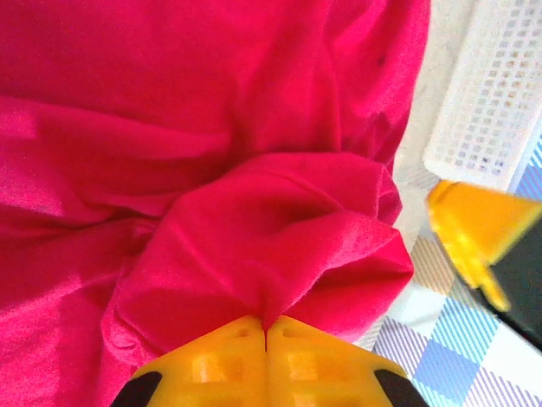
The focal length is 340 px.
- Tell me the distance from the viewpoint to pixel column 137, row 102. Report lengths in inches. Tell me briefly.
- In camera coordinates, pixel column 137, row 102 has a depth of 4.8 in.
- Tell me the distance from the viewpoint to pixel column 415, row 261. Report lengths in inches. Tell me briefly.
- In camera coordinates, pixel column 415, row 261 has a depth of 26.1 in.
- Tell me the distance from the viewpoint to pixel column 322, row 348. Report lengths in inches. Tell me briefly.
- In camera coordinates, pixel column 322, row 348 has a depth of 2.8 in.
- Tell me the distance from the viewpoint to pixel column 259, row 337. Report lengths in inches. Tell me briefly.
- In camera coordinates, pixel column 259, row 337 has a depth of 3.0 in.
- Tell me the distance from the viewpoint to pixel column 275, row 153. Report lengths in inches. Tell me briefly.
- In camera coordinates, pixel column 275, row 153 has a depth of 6.5 in.
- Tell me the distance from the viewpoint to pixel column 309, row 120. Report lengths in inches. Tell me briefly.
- In camera coordinates, pixel column 309, row 120 has a depth of 7.0 in.
